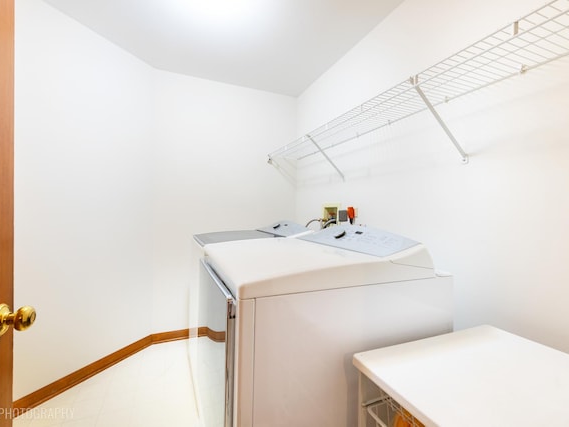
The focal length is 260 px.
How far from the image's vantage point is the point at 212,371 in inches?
41.6

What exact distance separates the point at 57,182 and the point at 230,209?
136cm

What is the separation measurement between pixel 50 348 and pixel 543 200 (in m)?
2.74

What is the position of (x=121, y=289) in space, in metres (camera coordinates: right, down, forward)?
(-1.37, 0.63, 2.10)

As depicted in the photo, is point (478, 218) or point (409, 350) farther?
point (478, 218)

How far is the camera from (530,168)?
99cm

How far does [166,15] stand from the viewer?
163cm

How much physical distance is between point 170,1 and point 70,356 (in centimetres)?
243

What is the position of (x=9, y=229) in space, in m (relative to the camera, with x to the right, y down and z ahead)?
(-0.71, 0.04, 0.64)

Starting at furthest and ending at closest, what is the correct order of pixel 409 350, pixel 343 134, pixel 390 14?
1. pixel 343 134
2. pixel 390 14
3. pixel 409 350

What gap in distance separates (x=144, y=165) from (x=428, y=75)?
2.19 meters

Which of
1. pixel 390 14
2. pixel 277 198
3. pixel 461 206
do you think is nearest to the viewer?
pixel 461 206

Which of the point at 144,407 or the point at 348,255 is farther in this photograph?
the point at 144,407

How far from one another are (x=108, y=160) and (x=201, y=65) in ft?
3.70

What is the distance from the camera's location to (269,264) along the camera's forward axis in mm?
882

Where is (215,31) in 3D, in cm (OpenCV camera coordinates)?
(-49, -127, 179)

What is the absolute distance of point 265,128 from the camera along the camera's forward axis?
2753 mm

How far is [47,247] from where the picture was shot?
162 cm

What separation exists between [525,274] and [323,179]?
1.54 metres

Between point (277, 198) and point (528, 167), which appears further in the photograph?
point (277, 198)

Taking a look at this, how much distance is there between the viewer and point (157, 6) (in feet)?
5.09

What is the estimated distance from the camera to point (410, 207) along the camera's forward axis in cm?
148

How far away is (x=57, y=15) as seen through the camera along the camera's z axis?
1619 mm
